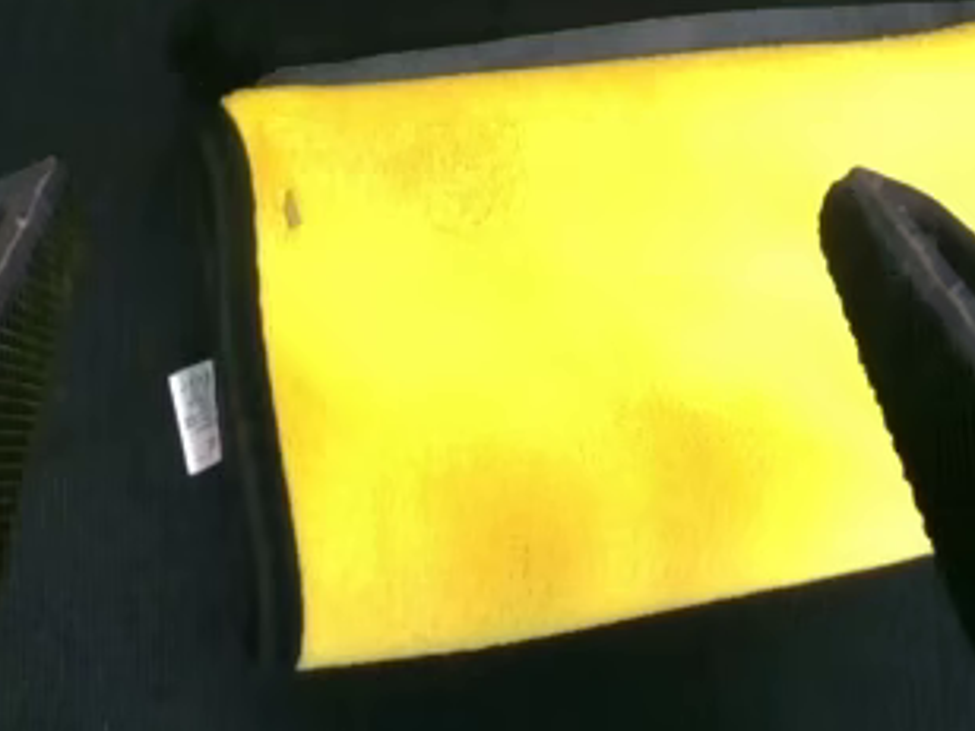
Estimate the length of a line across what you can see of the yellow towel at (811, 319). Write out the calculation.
Actual span: about 13.2 cm
Edges: (776, 50), (845, 571)
Span in pixels = sqrt((845 - 776)^2 + (571 - 50)^2) = 526 px
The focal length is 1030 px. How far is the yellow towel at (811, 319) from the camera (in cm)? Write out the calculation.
Distance from the camera = focal length * actual span / span in pixels = 1030 * 13.2 / 526 = 25.8 cm
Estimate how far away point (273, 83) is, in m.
0.27
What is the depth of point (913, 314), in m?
0.10
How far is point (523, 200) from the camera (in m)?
0.25
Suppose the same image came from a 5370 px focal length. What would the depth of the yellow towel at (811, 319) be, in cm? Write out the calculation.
Distance from the camera = focal length * actual span / span in pixels = 5370 * 13.2 / 526 = 134.8 cm
